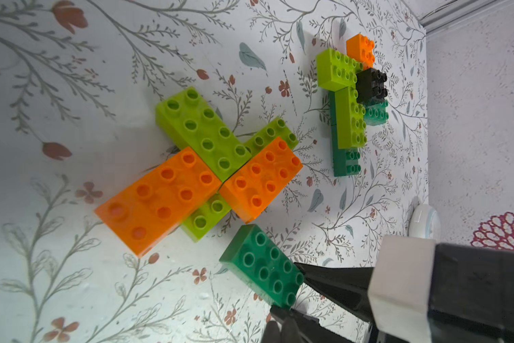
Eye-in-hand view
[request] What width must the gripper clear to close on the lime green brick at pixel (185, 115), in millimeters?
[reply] I'd say 31 mm.
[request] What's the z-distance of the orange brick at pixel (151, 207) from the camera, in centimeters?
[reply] The depth is 13.1 cm.
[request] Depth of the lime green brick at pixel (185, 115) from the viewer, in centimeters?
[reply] I'd say 15.5 cm.
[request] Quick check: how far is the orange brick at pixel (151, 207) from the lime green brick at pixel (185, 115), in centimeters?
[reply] Approximately 6.4 cm.
